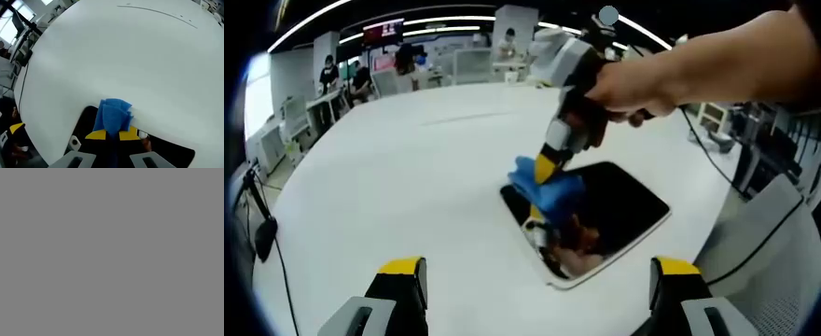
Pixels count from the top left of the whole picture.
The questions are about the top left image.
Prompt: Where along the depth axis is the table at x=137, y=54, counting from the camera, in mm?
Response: 164 mm.

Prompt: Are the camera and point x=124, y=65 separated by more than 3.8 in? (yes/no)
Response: Yes.

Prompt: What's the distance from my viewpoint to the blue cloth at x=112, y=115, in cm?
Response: 10.3 cm.

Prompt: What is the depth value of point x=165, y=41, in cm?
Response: 15.9 cm.

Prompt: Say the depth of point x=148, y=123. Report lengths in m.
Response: 0.121 m.

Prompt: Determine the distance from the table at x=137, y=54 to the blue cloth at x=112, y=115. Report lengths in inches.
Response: 4.8 in.

